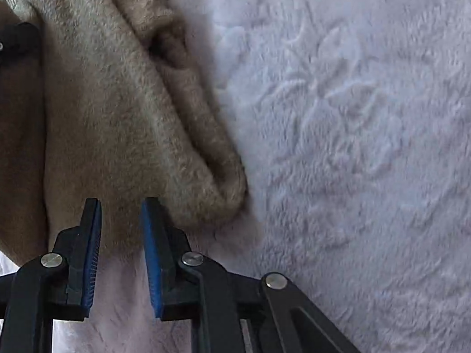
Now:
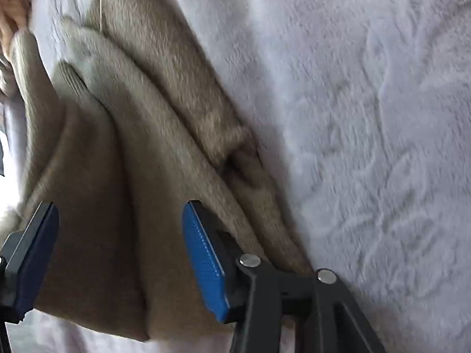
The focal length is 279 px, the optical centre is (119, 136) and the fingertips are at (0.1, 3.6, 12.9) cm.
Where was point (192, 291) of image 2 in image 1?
[101, 194]
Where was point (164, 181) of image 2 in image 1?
[83, 66]
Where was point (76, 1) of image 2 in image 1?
out of view
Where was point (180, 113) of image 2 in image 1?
out of view
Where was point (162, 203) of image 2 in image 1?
[79, 94]
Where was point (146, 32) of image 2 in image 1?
out of view
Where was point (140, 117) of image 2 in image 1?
[72, 15]
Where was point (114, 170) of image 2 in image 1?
[30, 69]
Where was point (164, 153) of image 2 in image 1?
[90, 34]
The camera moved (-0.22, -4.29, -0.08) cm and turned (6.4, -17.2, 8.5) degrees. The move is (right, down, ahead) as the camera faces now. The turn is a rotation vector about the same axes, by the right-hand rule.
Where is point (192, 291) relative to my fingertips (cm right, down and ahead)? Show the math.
Match in image 1: (101, 194)
Lens distortion: too large to triangulate
Depth by eye ≈ 13.3 cm
Right of the camera ≈ 4.0 cm
Down from the camera ≈ 8.6 cm
Offset = (right, down, depth) − fingertips = (4.0, 8.6, 13.3) − (0.1, 3.6, 12.9) = (3.9, 5.0, 0.4) cm
Between the fingers? no
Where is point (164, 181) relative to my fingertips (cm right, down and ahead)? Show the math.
Match in image 1: (83, 66)
Lens distortion: small
With the camera's turn undone = (83, 66) rotated by (-6.4, 17.2, -8.5) degrees = (160, 98)
Disparity in y = 98 − 181 = -83 px
Pixels from centre = 98 − 136 = -38 px
Depth = (focal length × move down − pixels from centre × move ahead) ÷ disparity = (279 × (-4.29) − (-38) × (-0.08)) ÷ (-83) = (-1196.91 − 3.04) ÷ (-83) = -1199.95 ÷ (-83) = 14.5 cm
Right of the camera = (x − centre x) × depth ÷ focal length = (164 − 119) × 14.5 ÷ 279 = 2.3 cm
Down from the camera = (y − centre y) × depth ÷ focal length = (181 − 136) × 14.5 ÷ 279 = 2.3 cm
Offset = (right, down, depth) − fingertips = (2.3, 2.3, 14.5) − (0.1, 3.6, 12.9) = (2.2, -1.3, 1.6) cm
Between the fingers? no
